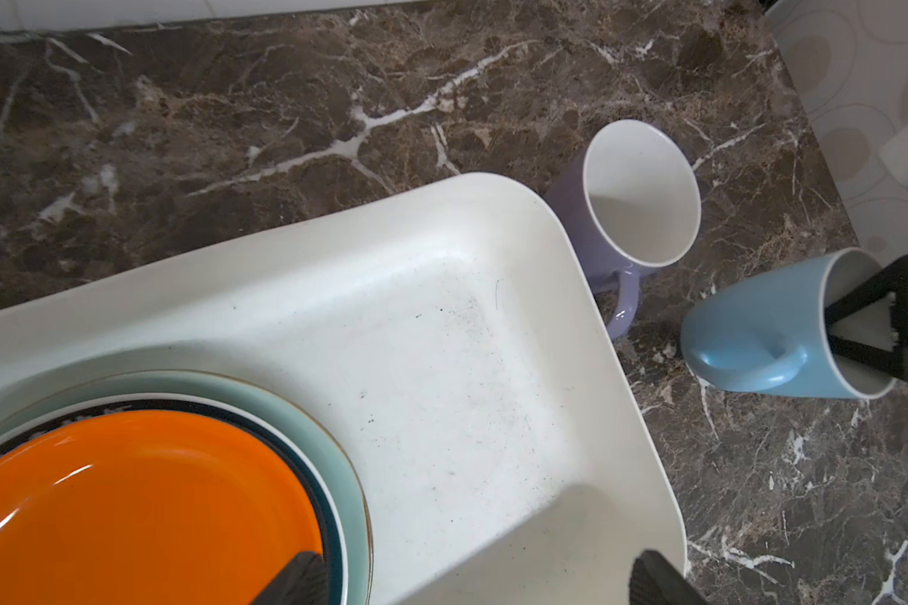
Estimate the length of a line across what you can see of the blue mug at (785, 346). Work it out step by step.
Real span ≈ 7.7 cm
Opposite edges: (776, 269), (791, 395)
Span in the image = √((791 - 776)² + (395 - 269)²) = 127 px
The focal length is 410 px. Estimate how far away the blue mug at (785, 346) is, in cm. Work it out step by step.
Depth = focal length × real span / span in the image = 410 × 7.7 / 127 = 24.9 cm
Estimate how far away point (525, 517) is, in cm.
27.9
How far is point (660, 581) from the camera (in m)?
0.08
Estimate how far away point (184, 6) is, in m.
0.26
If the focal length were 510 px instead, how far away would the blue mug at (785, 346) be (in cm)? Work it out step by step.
Depth = focal length × real span / span in the image = 510 × 7.7 / 127 = 30.9 cm
